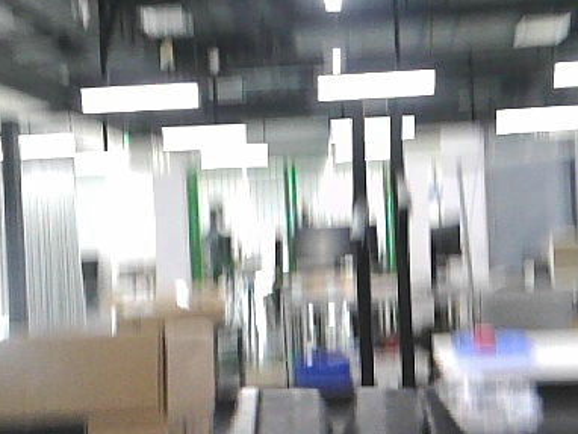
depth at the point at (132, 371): 104.2 cm
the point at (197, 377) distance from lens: 113.8 cm
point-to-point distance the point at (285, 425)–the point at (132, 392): 99.3 cm
